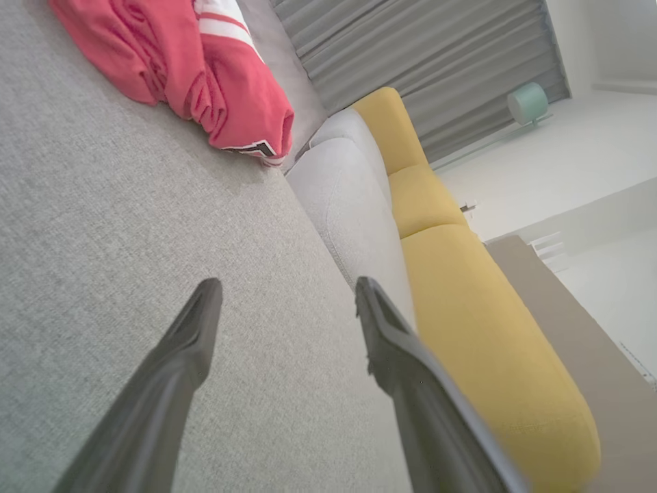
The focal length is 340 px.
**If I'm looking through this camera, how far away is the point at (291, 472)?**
Looking through the camera, the point at (291, 472) is about 19 cm away.

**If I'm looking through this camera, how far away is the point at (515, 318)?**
Looking through the camera, the point at (515, 318) is about 104 cm away.

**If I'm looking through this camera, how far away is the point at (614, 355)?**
Looking through the camera, the point at (614, 355) is about 111 cm away.

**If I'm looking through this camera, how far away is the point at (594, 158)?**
Looking through the camera, the point at (594, 158) is about 222 cm away.

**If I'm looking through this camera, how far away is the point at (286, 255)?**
Looking through the camera, the point at (286, 255) is about 29 cm away.

